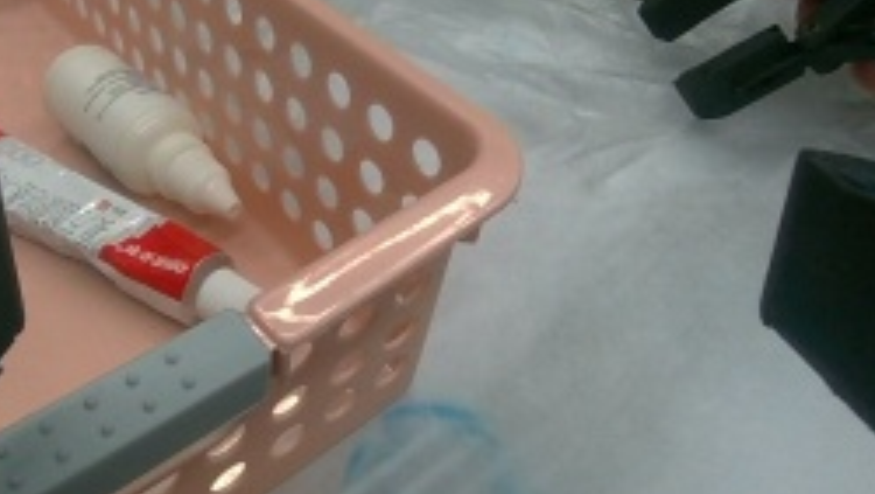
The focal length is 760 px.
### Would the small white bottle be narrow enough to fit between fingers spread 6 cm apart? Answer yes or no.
Yes.

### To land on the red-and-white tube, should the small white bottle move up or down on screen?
Down.

